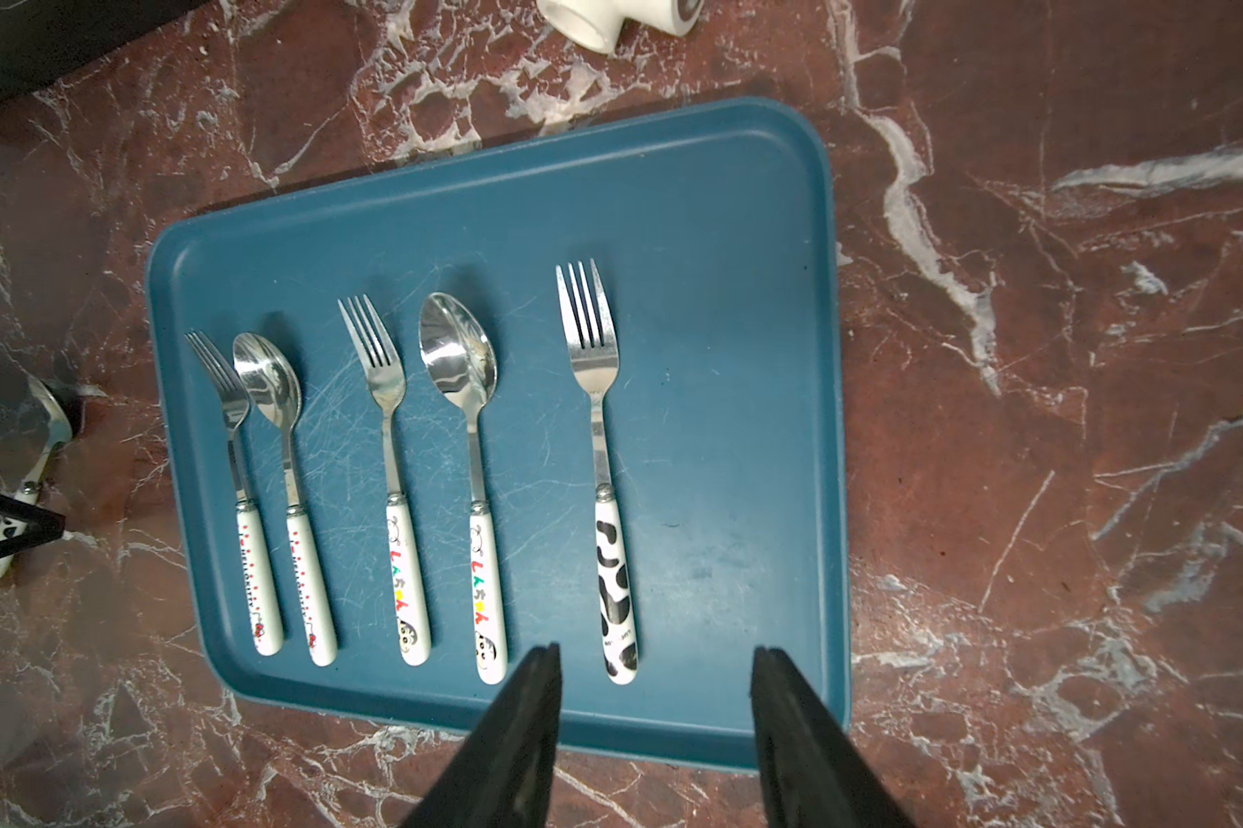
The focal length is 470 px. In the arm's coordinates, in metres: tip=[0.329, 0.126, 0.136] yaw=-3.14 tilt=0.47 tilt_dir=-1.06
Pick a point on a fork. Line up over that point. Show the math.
Fork: at (591, 334)
Spot straight below the gripper: (717, 514)
Error right in the picture ≈ -0.059 m
Error up in the picture ≈ 0.075 m
Picture right, in the arm's axes = (cos(yaw), sin(yaw)) = (cos(-3.14), sin(-3.14)) = (-1.000, -0.002)
Picture up, in the arm's axes = (-sin(yaw), cos(yaw)) = (0.002, -1.000)
Move = error right × picture right + error up × picture up = -0.059 × (-1.000, -0.002) + 0.075 × (0.002, -1.000) = (0.059, -0.075) m
Goal = tip + move = (0.329, 0.126) + (0.059, -0.075) = (0.388, 0.051) m
Distance to move = √(0.059² + (-0.075)²) = 0.095 m
Lined up already (within 0.02 m)? 0.095 ≥ 0.02, so no
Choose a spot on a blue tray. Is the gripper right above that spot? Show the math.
Blue tray: at (692, 196)
Spot straight below the gripper: (717, 514)
Error right in the picture ≈ -0.013 m
Error up in the picture ≈ 0.129 m
Picture right, in the arm's axes = (cos(yaw), sin(yaw)) = (cos(-3.14), sin(-3.14)) = (-1.000, -0.002)
Picture up, in the arm's axes = (-sin(yaw), cos(yaw)) = (0.002, -1.000)
Move = error right × picture right + error up × picture up = -0.013 × (-1.000, -0.002) + 0.129 × (0.002, -1.000) = (0.013, -0.129) m
Goal = tip + move = (0.329, 0.126) + (0.013, -0.129) = (0.342, -0.003) m
Distance to move = √(0.013² + (-0.129)²) = 0.130 m
Lined up (within 0.02 m)? 0.130 ≥ 0.02, so no
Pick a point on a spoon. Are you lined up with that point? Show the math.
Spoon: at (264, 372)
Spot straight below the gripper: (717, 514)
Error right in the picture ≈ -0.236 m
Error up in the picture ≈ 0.057 m
Picture right, in the arm's axes = (cos(yaw), sin(yaw)) = (cos(-3.14), sin(-3.14)) = (-1.000, -0.002)
Picture up, in the arm's axes = (-sin(yaw), cos(yaw)) = (0.002, -1.000)
Move = error right × picture right + error up × picture up = -0.236 × (-1.000, -0.002) + 0.057 × (0.002, -1.000) = (0.236, -0.057) m
Goal = tip + move = (0.329, 0.126) + (0.236, -0.057) = (0.565, 0.069) m
Distance to move = √(0.236² + (-0.057)²) = 0.243 m
Lined up (within 0.02 m)? 0.243 ≥ 0.02, so no
